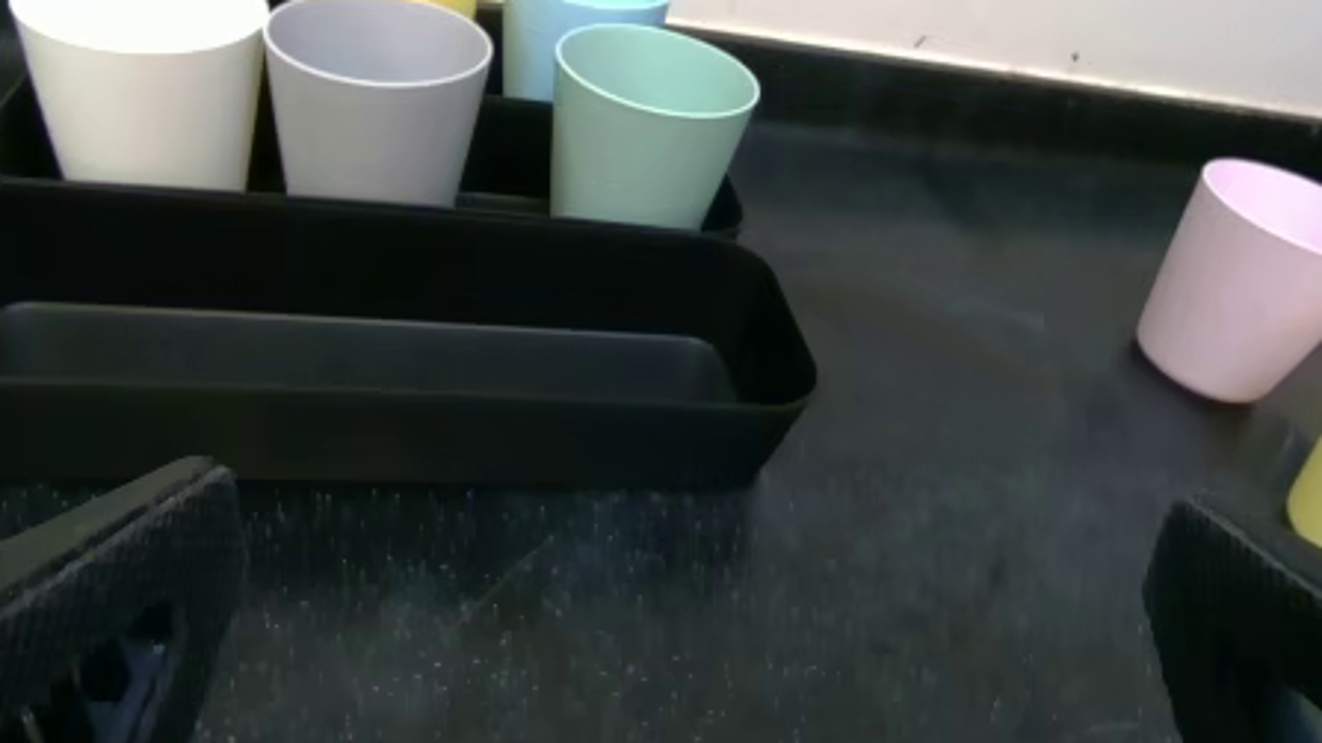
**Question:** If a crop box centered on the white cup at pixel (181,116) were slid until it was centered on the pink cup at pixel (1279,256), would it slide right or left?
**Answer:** Right

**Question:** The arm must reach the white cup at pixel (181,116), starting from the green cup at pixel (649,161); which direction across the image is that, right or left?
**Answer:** Left

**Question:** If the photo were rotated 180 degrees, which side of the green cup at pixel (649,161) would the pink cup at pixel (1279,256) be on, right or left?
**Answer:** Left

